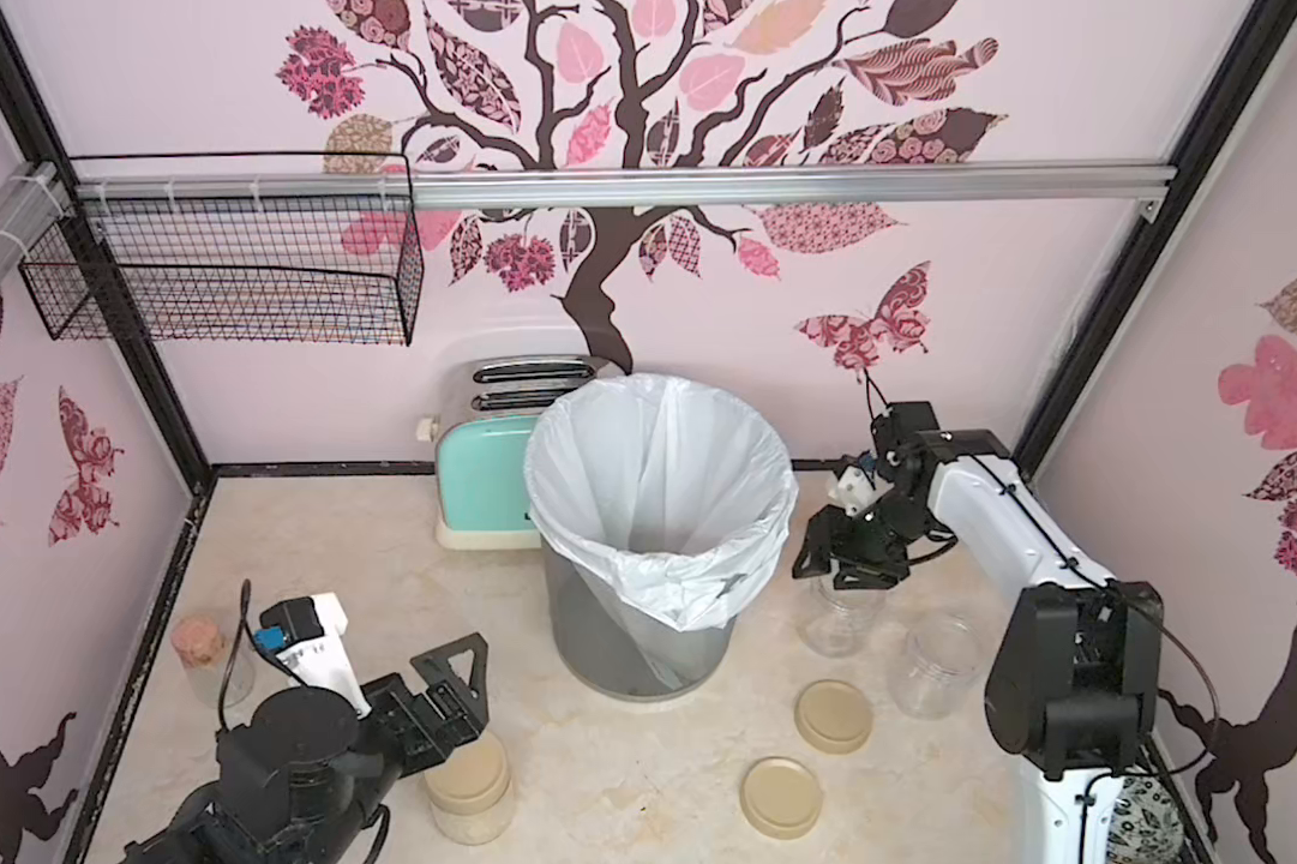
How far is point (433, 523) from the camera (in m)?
1.133
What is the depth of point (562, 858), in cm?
88.6
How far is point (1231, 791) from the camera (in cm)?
90.7
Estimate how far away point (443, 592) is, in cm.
110.7
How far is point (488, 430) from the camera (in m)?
1.023
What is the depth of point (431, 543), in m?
1.134
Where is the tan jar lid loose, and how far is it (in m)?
(833, 715), 0.983 m
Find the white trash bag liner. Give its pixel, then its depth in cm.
(682, 496), 98.9 cm
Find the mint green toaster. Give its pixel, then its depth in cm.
(480, 429), 102.2 cm
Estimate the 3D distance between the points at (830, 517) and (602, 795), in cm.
38.2
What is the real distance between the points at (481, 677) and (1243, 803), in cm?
82.4
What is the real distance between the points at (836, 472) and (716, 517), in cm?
15.5
